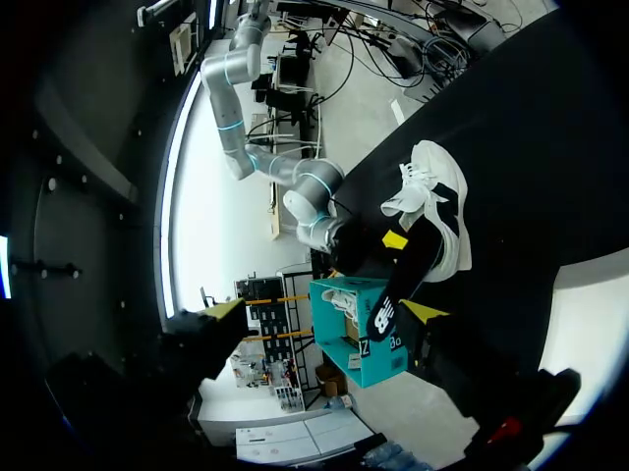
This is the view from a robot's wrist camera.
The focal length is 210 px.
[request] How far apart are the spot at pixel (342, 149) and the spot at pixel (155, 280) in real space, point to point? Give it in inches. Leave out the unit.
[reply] 129
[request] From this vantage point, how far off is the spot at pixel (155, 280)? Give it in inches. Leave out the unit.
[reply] 92
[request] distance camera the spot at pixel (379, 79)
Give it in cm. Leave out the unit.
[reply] 152
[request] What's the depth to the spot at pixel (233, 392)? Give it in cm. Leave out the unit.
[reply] 262
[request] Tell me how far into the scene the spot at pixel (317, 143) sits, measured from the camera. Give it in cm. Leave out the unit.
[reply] 307
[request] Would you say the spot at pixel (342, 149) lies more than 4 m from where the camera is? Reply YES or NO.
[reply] NO
